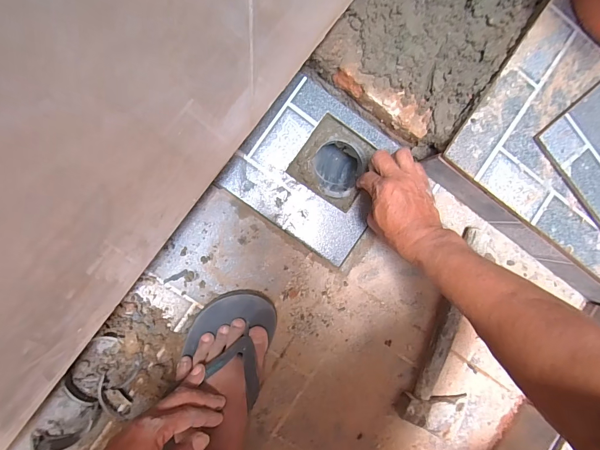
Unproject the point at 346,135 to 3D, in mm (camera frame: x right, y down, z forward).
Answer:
(72, -138, 519)

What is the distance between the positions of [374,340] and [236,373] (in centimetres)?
21.2

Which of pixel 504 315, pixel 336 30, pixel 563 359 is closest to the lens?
pixel 563 359

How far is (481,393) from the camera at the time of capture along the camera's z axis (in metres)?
0.532

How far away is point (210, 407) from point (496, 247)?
478 millimetres

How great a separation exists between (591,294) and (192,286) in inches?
24.67

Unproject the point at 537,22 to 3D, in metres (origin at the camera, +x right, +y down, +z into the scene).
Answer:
(0.322, -0.276, 0.456)

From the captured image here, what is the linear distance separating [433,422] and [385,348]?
0.428 ft

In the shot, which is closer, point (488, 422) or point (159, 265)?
point (159, 265)

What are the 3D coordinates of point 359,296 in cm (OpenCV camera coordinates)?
(9.0, 11.0, 51.3)

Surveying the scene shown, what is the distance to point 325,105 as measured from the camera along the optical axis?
50.1cm

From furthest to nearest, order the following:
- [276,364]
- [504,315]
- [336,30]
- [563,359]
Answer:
[276,364], [336,30], [504,315], [563,359]

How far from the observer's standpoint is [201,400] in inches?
15.90

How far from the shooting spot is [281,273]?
1.626 ft

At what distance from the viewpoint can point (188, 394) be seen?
1.293 feet

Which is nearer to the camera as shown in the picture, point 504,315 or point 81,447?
point 504,315

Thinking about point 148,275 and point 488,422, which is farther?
point 488,422

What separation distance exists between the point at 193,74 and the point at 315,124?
185mm

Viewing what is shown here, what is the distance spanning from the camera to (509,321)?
311 mm

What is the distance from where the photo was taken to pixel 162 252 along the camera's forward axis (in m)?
0.475

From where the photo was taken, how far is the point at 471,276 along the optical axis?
1.162 feet

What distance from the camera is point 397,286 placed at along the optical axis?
51.9cm

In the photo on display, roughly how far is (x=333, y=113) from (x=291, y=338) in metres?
0.341
